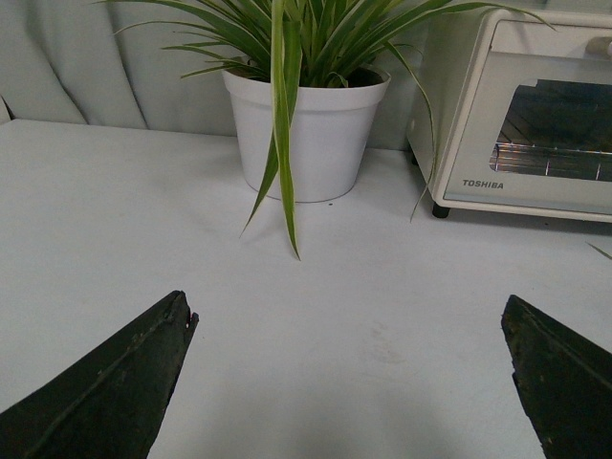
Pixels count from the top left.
Input: From the camera, how far is the point at (38, 323)? Report lengths in mm. Roughly is fine. Don't use digits.
Output: two hundred sixty-three millimetres
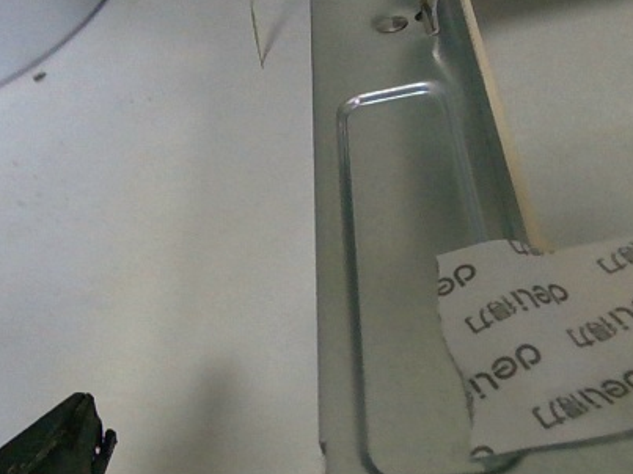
Input: From the camera, how far is the point at (106, 175)? Report lengths in mm. Roughly is fine. Don't use digits.
Output: two hundred two millimetres
